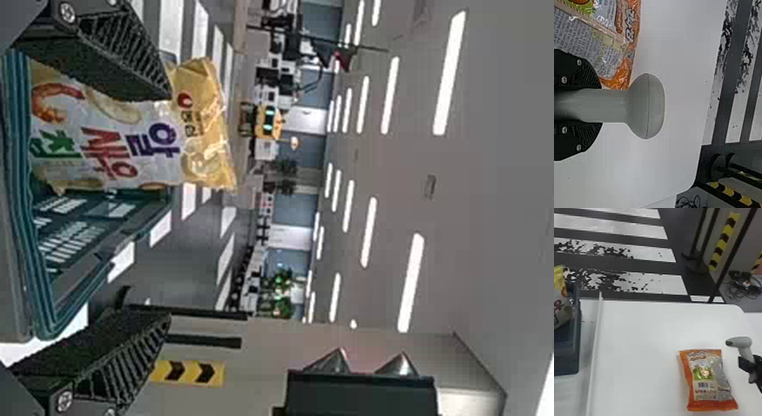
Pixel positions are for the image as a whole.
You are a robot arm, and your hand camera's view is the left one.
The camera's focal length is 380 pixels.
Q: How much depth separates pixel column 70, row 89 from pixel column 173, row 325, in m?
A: by 2.77 m
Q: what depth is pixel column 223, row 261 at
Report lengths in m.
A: It's 7.57 m away.
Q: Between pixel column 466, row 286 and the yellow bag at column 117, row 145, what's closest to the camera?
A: That would be the yellow bag at column 117, row 145.
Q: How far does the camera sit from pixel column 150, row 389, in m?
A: It's roughly 2.45 m from the lens.
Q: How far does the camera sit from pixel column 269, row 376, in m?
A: The depth is 2.45 m.
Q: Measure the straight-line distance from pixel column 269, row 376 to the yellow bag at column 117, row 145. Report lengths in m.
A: I get 2.36 m.
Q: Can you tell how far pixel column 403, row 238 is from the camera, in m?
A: Looks like 4.73 m.
